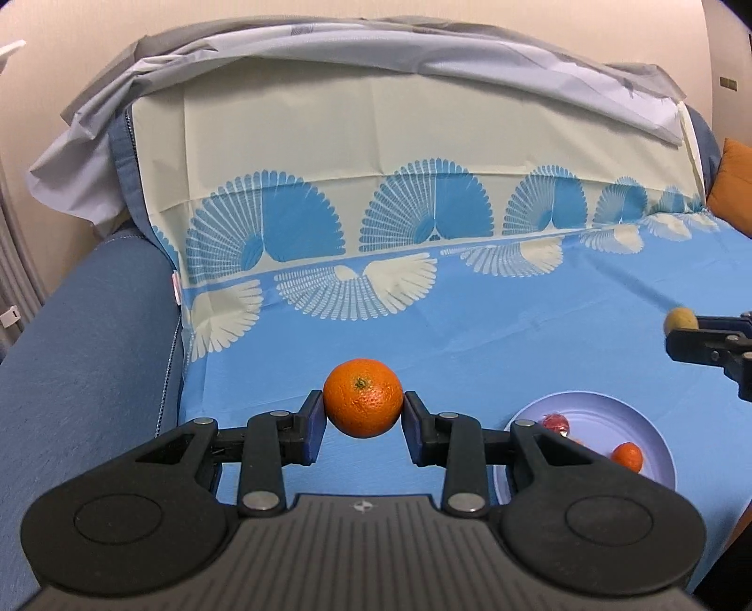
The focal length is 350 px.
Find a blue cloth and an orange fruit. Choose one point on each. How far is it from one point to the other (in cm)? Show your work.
Blue cloth: at (90, 380), depth ≈ 24.1 cm
Orange fruit: at (361, 391), depth ≈ 13.7 cm
Gap across the image ≈ 25.0 cm
Depth gap = 24.1 − 13.7 = 10.4 cm
Straight-line distance = √(gap across the image² + depth gap²) = √(25.0² + 10.4²) = 27.1 cm
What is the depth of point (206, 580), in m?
0.04
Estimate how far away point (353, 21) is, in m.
0.49
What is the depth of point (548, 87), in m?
0.56
